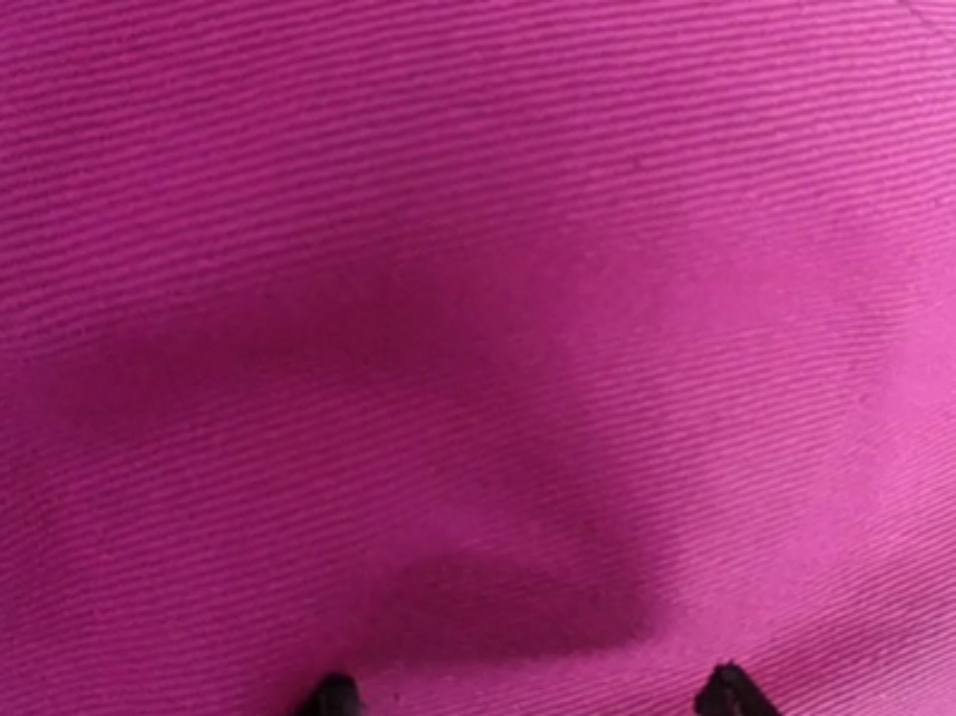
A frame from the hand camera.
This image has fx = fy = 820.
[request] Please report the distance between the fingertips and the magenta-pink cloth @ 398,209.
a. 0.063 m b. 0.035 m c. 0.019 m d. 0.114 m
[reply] a
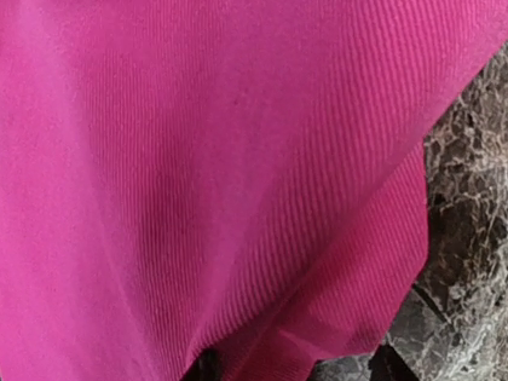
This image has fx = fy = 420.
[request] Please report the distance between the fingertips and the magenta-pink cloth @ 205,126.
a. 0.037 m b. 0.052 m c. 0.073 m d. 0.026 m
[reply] c
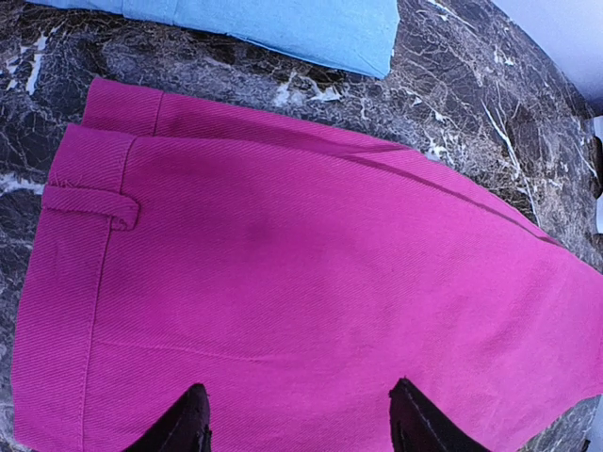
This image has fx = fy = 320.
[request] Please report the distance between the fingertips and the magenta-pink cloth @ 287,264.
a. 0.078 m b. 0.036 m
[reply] a
